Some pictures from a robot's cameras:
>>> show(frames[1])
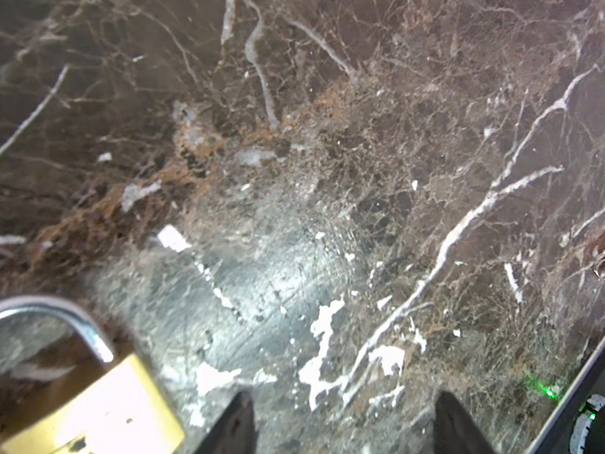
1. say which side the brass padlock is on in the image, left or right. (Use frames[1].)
left
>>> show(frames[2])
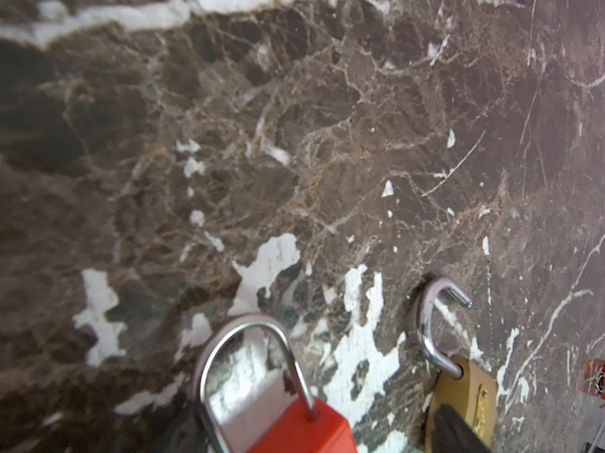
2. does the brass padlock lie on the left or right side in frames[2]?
right
